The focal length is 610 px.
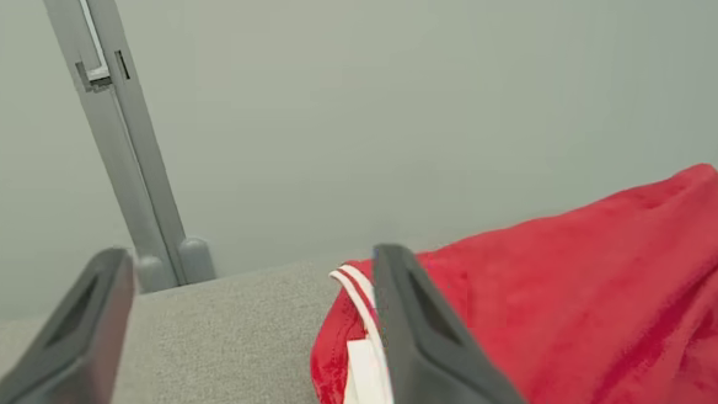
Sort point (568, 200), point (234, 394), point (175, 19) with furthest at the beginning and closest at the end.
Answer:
point (568, 200) → point (175, 19) → point (234, 394)

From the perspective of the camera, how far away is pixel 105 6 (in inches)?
24.47

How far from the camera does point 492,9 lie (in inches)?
28.99

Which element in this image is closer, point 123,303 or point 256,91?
point 123,303

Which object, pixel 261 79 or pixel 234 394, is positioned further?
pixel 261 79

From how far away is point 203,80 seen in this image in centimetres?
68.5

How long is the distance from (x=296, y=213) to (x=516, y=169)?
0.289m

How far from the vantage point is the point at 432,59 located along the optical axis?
743 millimetres

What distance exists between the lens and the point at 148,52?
65.6cm

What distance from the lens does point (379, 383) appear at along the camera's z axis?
0.275 meters

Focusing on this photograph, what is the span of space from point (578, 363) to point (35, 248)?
0.673 m

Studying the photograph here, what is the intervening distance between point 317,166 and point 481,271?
0.481 meters

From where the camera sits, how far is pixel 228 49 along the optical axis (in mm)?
678

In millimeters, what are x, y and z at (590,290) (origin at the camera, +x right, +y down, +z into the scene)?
(90, 35, 261)

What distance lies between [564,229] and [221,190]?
51.6cm

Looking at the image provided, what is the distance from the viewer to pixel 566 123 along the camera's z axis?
82.5cm

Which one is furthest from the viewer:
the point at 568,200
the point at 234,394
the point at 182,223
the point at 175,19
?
the point at 568,200

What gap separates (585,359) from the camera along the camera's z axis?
0.234m

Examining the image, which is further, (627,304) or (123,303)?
(627,304)

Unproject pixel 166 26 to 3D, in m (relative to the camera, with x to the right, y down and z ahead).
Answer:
(-0.212, -0.198, 0.650)

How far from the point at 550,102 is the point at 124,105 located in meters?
0.520

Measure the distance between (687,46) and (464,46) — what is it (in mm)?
283

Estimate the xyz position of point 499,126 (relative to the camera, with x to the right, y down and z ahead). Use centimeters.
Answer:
(17.1, -9.4, 80.3)
